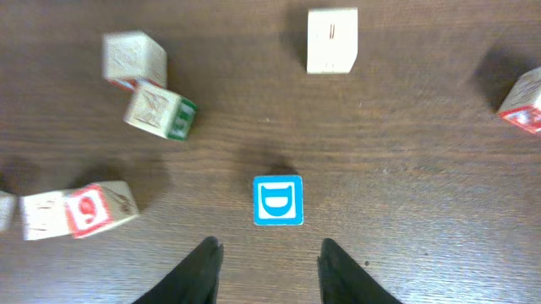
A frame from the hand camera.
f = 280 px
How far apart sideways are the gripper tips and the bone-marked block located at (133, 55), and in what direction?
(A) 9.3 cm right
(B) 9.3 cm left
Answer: B
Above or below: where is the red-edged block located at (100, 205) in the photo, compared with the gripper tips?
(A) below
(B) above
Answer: B
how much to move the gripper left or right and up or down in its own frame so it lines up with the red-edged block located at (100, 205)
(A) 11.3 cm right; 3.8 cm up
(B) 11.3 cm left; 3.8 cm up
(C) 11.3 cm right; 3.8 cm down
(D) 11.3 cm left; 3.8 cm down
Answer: D
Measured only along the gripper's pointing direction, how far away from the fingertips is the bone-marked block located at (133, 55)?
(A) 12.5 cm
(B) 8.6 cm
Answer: A
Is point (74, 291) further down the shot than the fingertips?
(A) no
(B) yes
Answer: B
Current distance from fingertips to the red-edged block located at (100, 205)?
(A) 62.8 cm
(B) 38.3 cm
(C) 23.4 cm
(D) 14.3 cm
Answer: D
